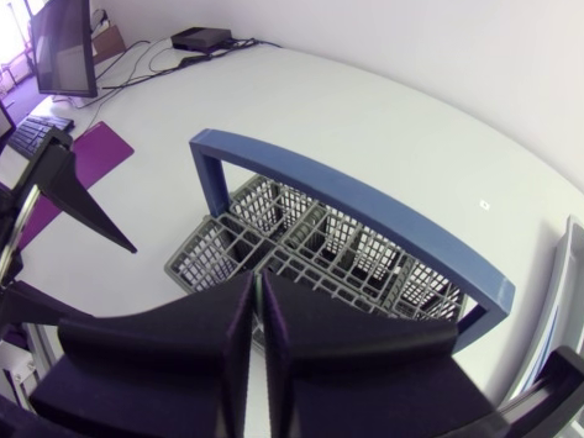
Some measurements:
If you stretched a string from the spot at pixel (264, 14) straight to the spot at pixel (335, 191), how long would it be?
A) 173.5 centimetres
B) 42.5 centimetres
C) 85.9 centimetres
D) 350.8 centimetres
C
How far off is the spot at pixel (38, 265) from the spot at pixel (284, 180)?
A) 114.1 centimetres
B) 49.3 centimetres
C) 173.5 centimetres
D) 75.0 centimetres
B
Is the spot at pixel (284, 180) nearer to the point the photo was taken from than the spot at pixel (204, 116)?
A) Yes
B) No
A
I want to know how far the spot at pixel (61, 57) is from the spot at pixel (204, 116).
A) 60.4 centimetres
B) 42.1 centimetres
A
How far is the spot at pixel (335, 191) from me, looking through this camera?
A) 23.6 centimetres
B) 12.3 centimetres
B
